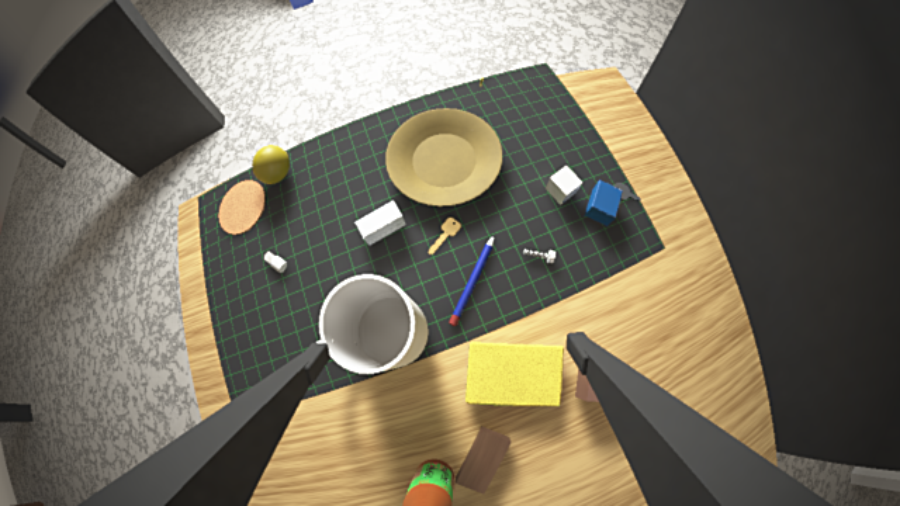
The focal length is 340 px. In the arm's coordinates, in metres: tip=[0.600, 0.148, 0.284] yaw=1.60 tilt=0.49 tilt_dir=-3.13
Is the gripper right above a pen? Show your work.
Pen: at (471, 283)
Going straight down, the gripper lands at: (456, 350)
Error right in the image ≈ 0.021 m
Error up in the image ≈ 0.076 m
Image right, in the arm's axes = (cos(yaw), sin(yaw)) = (cos(1.60), sin(1.60)) = (-0.029, 1.000)
Image up, in the arm's axes = (-sin(yaw), cos(yaw)) = (-1.000, -0.029)
Move = error right · image right + error up · image up = 0.021 · (-0.029, 1.000) + 0.076 · (-1.000, -0.029) = (-0.077, 0.019) m
Goal = tip + move = (0.600, 0.148) + (-0.077, 0.019) = (0.523, 0.167) m
Distance to move = √((-0.077)² + 0.019²) = 0.079 m
Lined up (within 0.02 m)? 0.079 ≥ 0.02, so no
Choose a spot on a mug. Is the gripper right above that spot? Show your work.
Mug: at (371, 325)
Going straight down, the gripper lands at: (456, 350)
Error right in the image ≈ -0.099 m
Error up in the image ≈ 0.032 m
Image right, in the arm's axes = (cos(yaw), sin(yaw)) = (cos(1.60), sin(1.60)) = (-0.029, 1.000)
Image up, in the arm's axes = (-sin(yaw), cos(yaw)) = (-1.000, -0.029)
Move = error right · image right + error up · image up = -0.099 · (-0.029, 1.000) + 0.032 · (-1.000, -0.029) = (-0.029, -0.100) m
Goal = tip + move = (0.600, 0.148) + (-0.029, -0.100) = (0.571, 0.048) m
Distance to move = √((-0.029)² + (-0.100)²) = 0.104 m
Lined up (within 0.02 m)? 0.104 ≥ 0.02, so no
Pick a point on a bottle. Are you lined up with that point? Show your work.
Bottle: at (431, 485)
Going straight down, the gripper lands at: (456, 350)
Error right in the image ≈ -0.028 m
Error up in the image ≈ -0.131 m
Image right, in the arm's axes = (cos(yaw), sin(yaw)) = (cos(1.60), sin(1.60)) = (-0.029, 1.000)
Image up, in the arm's axes = (-sin(yaw), cos(yaw)) = (-1.000, -0.029)
Move = error right · image right + error up · image up = -0.028 · (-0.029, 1.000) + (-0.131) · (-1.000, -0.029) = (0.132, -0.024) m
Goal = tip + move = (0.600, 0.148) + (0.132, -0.024) = (0.732, 0.124) m
Distance to move = √(0.132² + (-0.024)²) = 0.134 m
Lined up (within 0.02 m)? 0.134 ≥ 0.02, so no
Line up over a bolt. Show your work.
Bolt: at (542, 255)
Going straight down, the gripper lands at: (456, 350)
Error right in the image ≈ 0.108 m
Error up in the image ≈ 0.107 m
Image right, in the arm's axes = (cos(yaw), sin(yaw)) = (cos(1.60), sin(1.60)) = (-0.029, 1.000)
Image up, in the arm's axes = (-sin(yaw), cos(yaw)) = (-1.000, -0.029)
Move = error right · image right + error up · image up = 0.108 · (-0.029, 1.000) + 0.107 · (-1.000, -0.029) = (-0.110, 0.105) m
Goal = tip + move = (0.600, 0.148) + (-0.110, 0.105) = (0.490, 0.253) m
Distance to move = √((-0.110)² + 0.105²) = 0.152 m
Lined up to begin with (within 0.02 m)? 0.152 ≥ 0.02, so no
